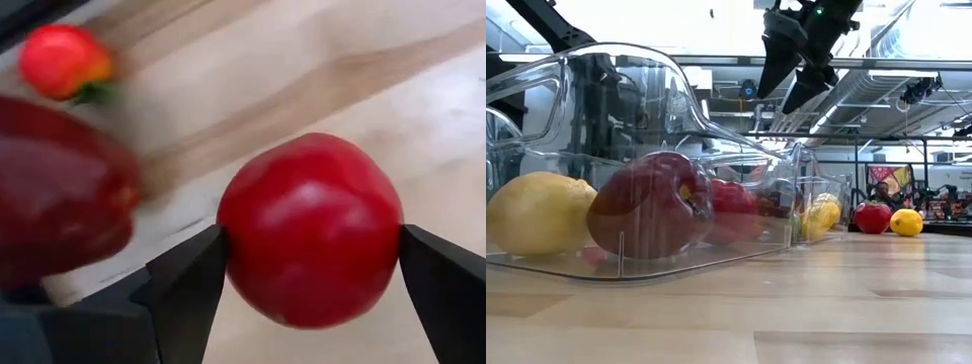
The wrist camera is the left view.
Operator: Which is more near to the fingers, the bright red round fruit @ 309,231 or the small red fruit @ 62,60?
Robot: The bright red round fruit.
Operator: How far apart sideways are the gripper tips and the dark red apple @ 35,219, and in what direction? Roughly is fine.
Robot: 96 millimeters to the left, more or less.
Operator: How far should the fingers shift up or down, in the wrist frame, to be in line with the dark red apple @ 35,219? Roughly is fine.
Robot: Around 7 millimeters up, I think.
